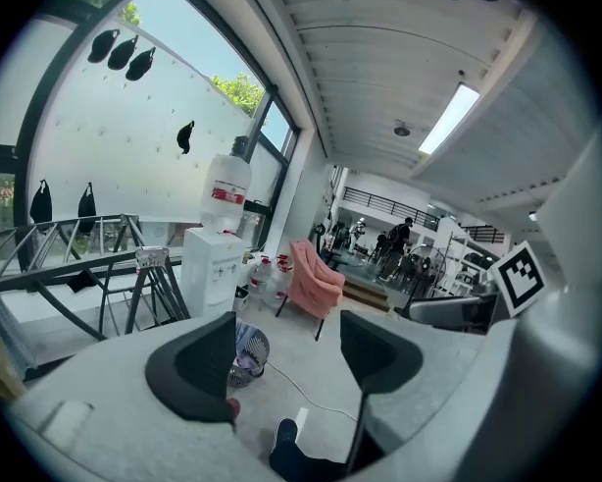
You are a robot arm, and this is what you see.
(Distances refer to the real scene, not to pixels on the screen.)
Measure how far the spot at (410,163) and the spot at (350,127) are from each other. Round it.
Answer: It's about 1.4 m.
Depth order question: does the spot at (275,241) come after the spot at (360,281) going away from the camera?
Answer: no
how far is the spot at (275,241) from the spot at (388,294) in real life
Round it.
Answer: approx 2.8 m
Compare the depth of the spot at (249,259) and the spot at (410,163); which is closer to the camera?
Answer: The spot at (249,259) is the nearer one.
